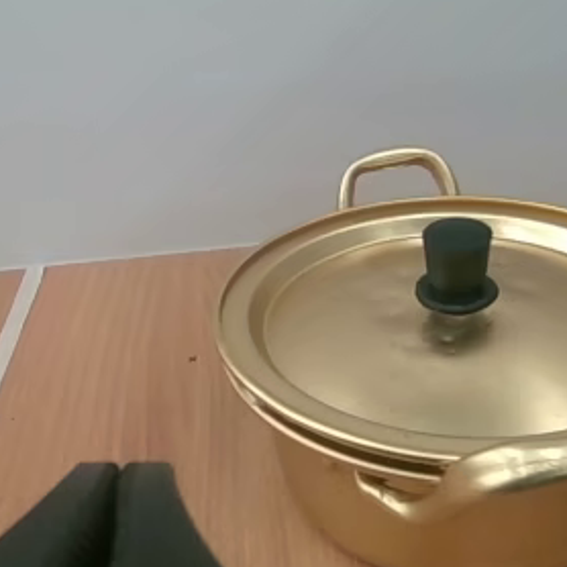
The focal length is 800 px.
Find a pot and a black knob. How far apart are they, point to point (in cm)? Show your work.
Pot: pixel (478, 384), depth ≈ 24.2 cm
Black knob: pixel (457, 266), depth ≈ 26.3 cm
Difference across the image ≈ 3.7 cm
Depth difference = 26.3 - 24.2 = 2.1 cm
Straight-line distance = √(difference across the image² + depth difference²) = √(3.7² + 2.1²) = 4.3 cm
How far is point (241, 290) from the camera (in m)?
0.309
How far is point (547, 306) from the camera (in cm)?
27.1
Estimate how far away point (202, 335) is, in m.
0.417
